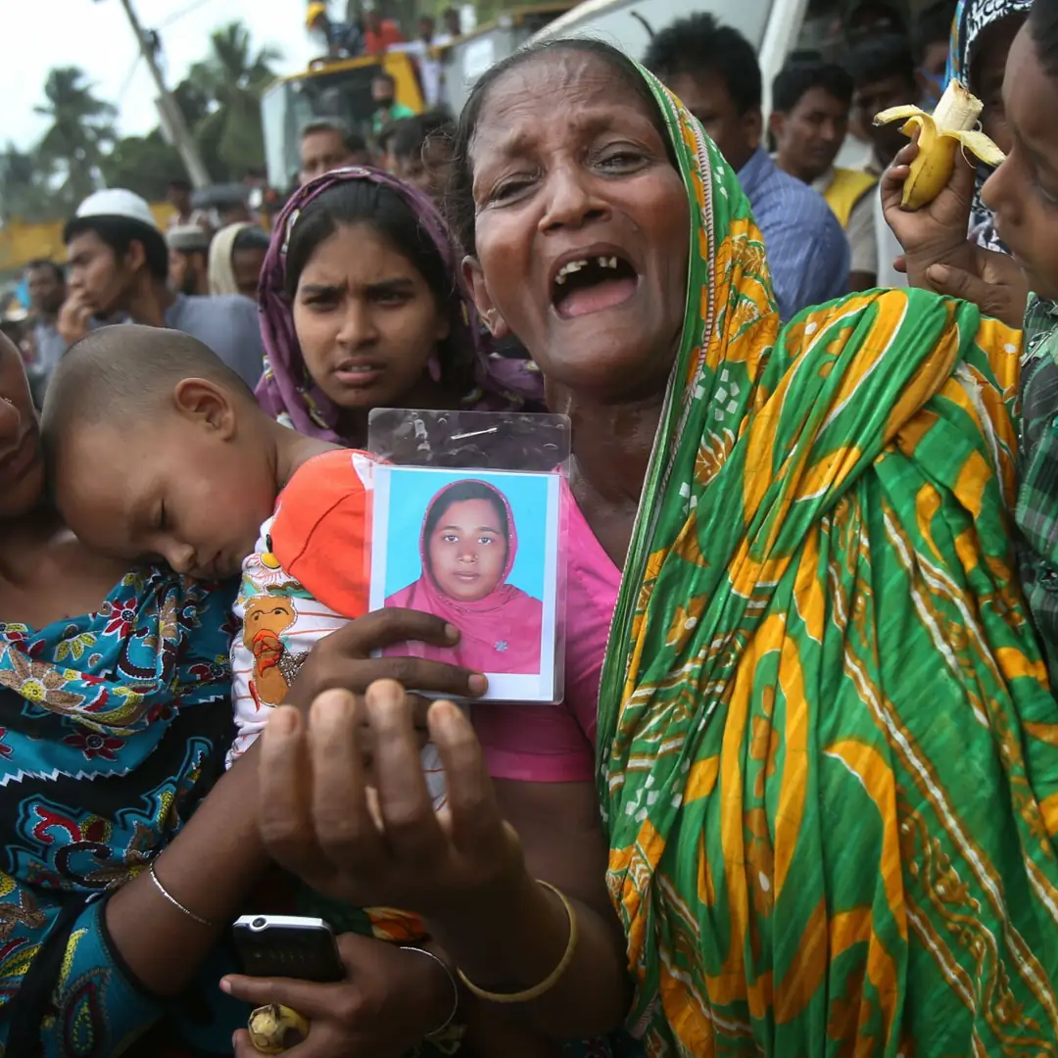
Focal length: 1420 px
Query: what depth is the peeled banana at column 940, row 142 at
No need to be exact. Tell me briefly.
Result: Somewhere near 106 centimetres.
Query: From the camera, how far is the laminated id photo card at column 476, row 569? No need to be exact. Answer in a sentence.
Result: I'd estimate 83 centimetres.
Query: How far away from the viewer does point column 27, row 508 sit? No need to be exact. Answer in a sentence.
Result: The camera is 101 centimetres from point column 27, row 508.
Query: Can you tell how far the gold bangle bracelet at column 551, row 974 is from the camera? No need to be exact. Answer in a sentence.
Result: The camera is 83 centimetres from the gold bangle bracelet at column 551, row 974.
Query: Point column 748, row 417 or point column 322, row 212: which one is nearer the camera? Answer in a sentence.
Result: It's point column 748, row 417.
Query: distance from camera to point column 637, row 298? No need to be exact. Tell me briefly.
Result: 95 centimetres, roughly.
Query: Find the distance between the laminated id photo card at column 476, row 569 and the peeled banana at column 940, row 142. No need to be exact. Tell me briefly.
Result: Straight line: 49 centimetres.
